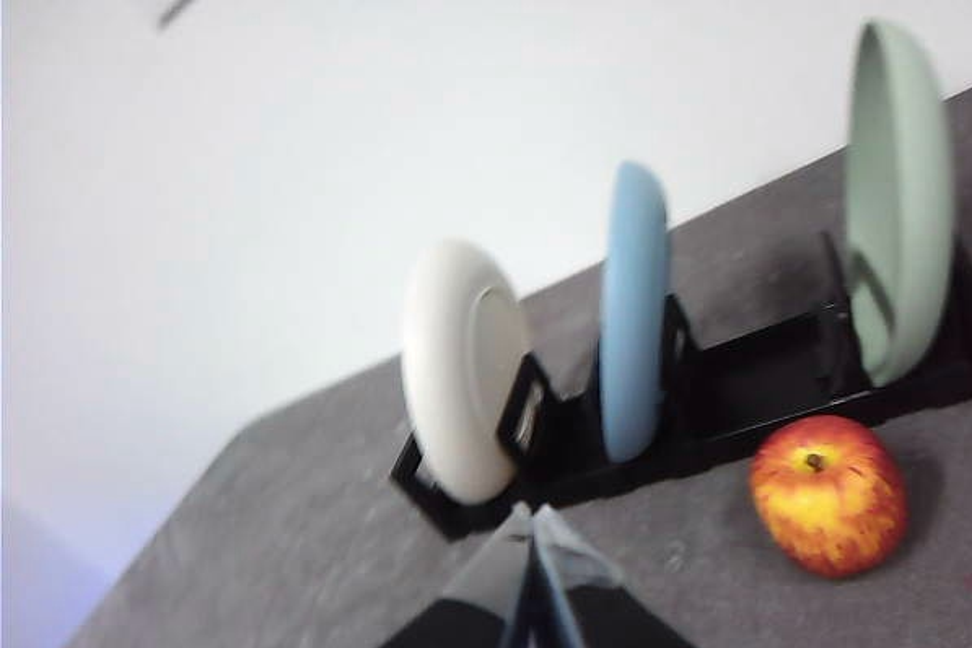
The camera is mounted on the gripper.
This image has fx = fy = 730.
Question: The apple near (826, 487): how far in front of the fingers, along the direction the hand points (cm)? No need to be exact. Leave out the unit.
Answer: 18

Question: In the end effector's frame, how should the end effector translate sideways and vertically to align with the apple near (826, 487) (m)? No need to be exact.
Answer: right 0.13, down 0.09

